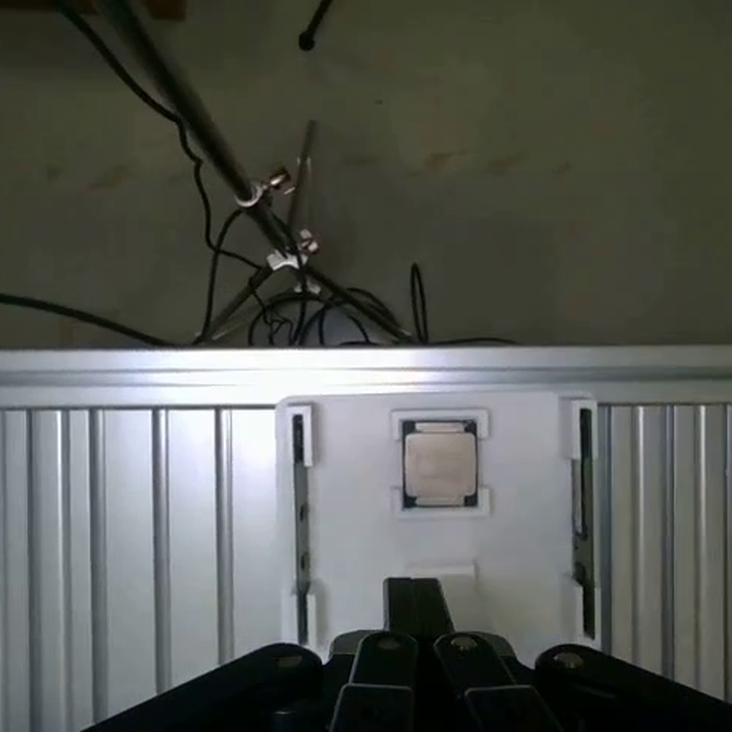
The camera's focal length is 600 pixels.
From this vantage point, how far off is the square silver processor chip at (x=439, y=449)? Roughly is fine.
14 in
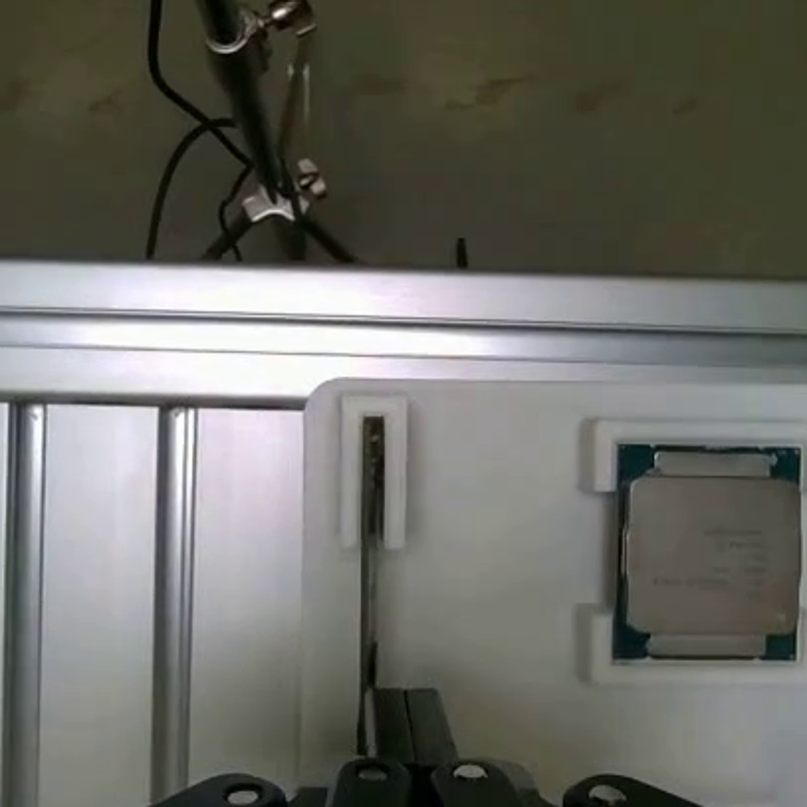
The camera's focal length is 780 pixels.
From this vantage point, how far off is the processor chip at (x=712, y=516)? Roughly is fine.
7 in
